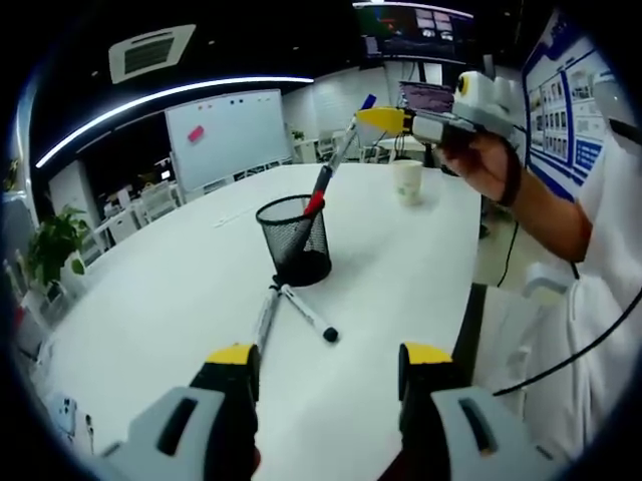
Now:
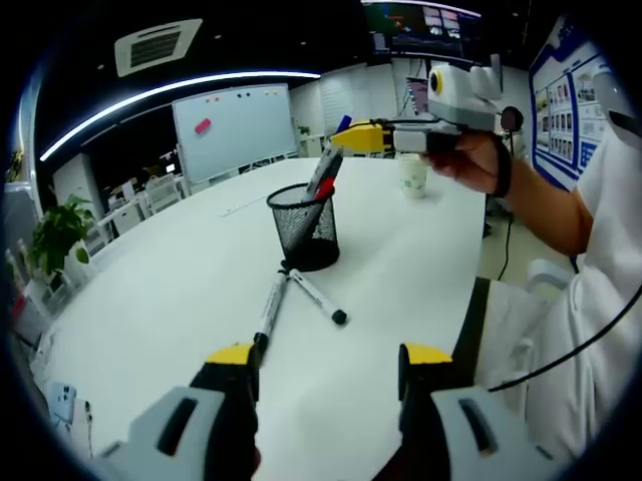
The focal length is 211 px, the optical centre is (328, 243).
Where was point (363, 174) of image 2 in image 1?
[356, 181]
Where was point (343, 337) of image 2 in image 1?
[336, 353]
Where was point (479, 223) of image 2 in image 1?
[476, 226]
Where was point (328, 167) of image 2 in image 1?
[317, 182]
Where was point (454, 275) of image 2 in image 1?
[450, 286]
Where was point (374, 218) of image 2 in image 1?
[367, 228]
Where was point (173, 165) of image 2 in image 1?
[168, 172]
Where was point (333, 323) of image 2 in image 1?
[325, 341]
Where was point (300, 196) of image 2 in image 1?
[289, 212]
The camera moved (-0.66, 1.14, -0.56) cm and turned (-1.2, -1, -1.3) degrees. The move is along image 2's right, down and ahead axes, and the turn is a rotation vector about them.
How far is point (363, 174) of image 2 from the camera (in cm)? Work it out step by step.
Match in image 1: (356, 181)
Lens distortion: small
Without the rotation = (356, 181) rotated by (1.2, 1, 1.3) degrees = (361, 177)
Shift in y = 177 - 174 = 3 px, too small to triangulate
Depth ≈ 67.4 cm
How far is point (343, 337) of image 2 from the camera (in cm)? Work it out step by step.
Match in image 1: (336, 353)
Lens distortion: too large to triangulate
Depth ≈ 18.7 cm
